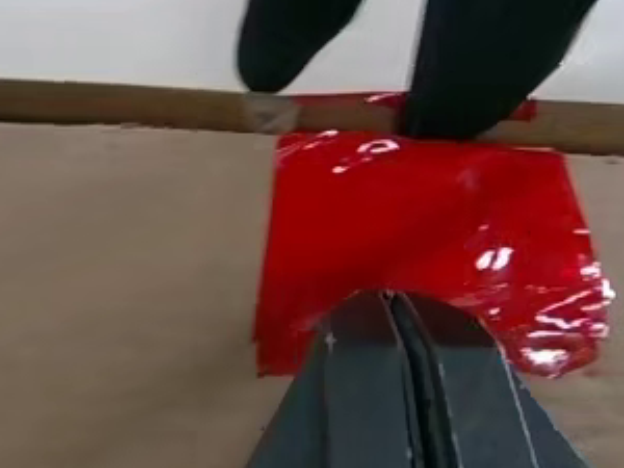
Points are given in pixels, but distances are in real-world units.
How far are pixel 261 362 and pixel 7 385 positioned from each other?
0.100 ft

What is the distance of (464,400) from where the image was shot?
2.62 inches

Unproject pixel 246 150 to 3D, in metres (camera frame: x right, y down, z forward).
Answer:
(-0.010, -0.012, 0.124)

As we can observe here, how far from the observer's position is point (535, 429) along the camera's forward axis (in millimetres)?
66

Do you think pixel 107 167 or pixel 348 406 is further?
pixel 107 167

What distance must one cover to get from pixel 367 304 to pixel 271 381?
0.020 m

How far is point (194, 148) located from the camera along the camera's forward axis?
0.124m

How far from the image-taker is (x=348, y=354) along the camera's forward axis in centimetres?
7.1

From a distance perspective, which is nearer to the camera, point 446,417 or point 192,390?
point 446,417

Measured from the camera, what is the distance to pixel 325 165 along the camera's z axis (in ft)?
0.402

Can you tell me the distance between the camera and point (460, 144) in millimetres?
129

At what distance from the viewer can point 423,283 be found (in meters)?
0.110

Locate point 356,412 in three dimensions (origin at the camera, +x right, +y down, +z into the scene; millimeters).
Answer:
(4, 14, 66)

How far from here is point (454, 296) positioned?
0.109 metres

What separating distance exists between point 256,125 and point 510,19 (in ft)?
0.148

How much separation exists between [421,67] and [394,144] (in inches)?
0.51

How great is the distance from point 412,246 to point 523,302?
1.7 centimetres

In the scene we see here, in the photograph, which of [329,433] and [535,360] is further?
[535,360]

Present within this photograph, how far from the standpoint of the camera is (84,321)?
10.4cm

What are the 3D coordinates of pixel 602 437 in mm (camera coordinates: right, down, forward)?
(35, 25, 97)

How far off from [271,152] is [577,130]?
0.054 m
